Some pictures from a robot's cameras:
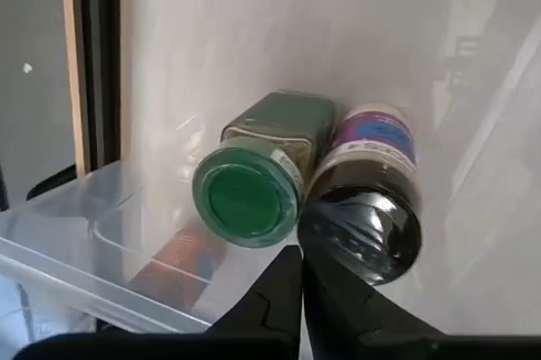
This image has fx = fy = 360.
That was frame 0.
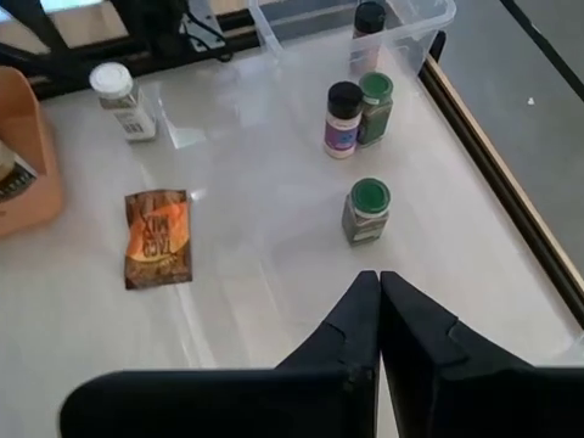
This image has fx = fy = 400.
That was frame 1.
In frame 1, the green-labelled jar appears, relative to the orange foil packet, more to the right.
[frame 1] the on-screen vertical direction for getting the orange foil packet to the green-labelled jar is up
